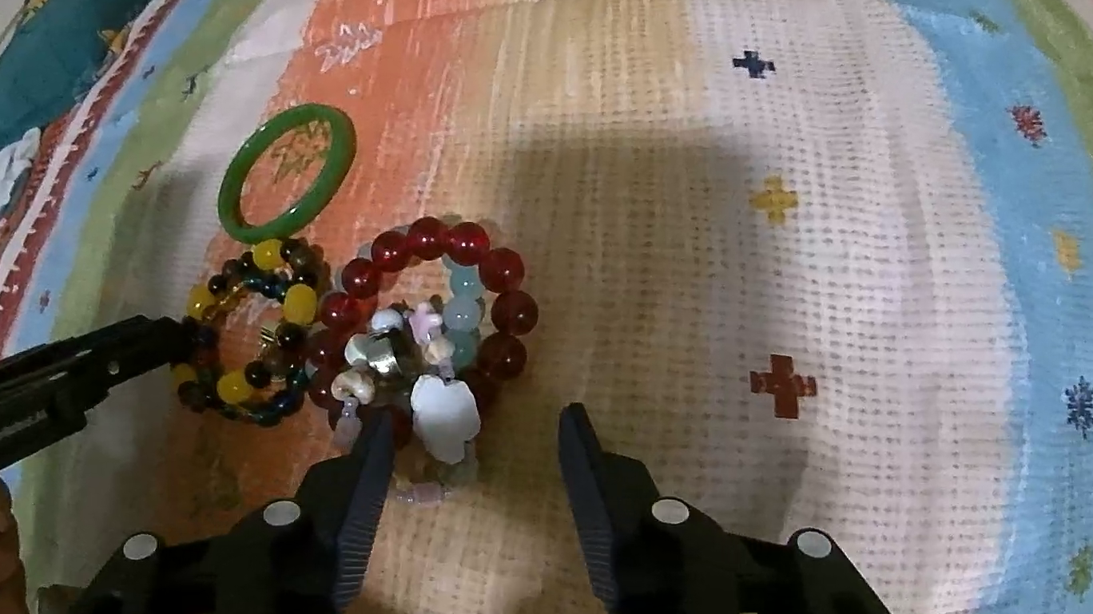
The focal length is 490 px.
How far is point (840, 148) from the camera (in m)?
0.124
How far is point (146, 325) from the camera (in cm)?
16.6
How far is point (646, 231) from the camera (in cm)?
14.0
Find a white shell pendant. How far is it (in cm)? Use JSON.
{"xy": [447, 409], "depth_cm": 12.1}
